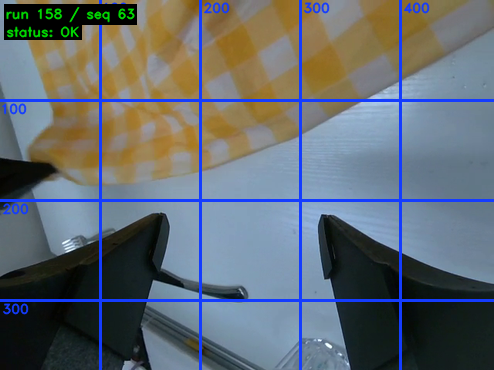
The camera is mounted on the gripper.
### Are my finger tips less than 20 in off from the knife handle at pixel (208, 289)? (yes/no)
yes

